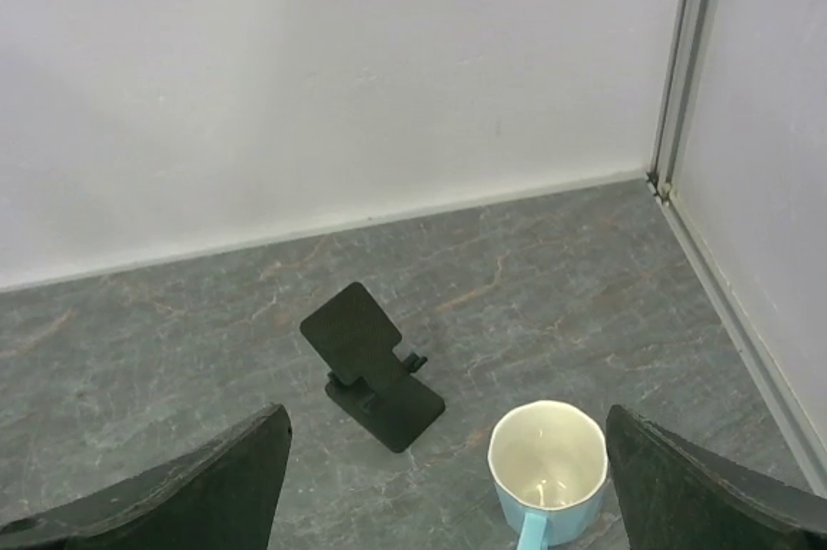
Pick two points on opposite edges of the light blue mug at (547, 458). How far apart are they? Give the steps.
True size ≈ 10.5 cm
Edges: (534, 402), (568, 540)
Size in the image = √((568 - 534)² + (540 - 402)²) = 142 px
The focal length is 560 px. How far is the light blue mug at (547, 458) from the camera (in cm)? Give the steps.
Depth = focal length × true size / size in the image = 560 × 10.5 / 142 = 41.4 cm
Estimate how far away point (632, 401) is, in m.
0.525
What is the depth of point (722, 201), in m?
0.611
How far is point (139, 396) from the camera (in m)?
0.608
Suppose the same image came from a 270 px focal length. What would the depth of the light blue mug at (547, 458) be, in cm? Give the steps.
Depth = focal length × true size / size in the image = 270 × 10.5 / 142 = 20.0 cm
